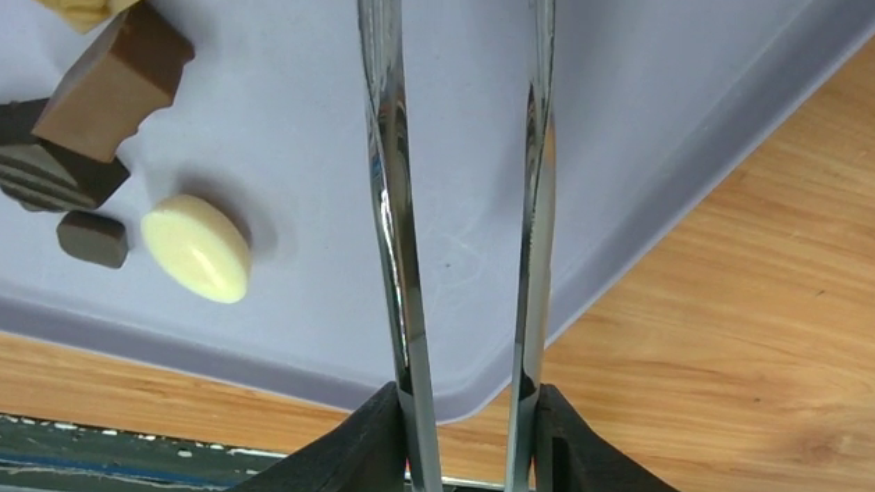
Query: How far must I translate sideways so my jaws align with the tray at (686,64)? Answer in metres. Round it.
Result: right by 0.05
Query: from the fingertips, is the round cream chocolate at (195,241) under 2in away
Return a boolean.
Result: false
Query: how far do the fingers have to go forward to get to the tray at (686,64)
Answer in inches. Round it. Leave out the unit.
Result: 2
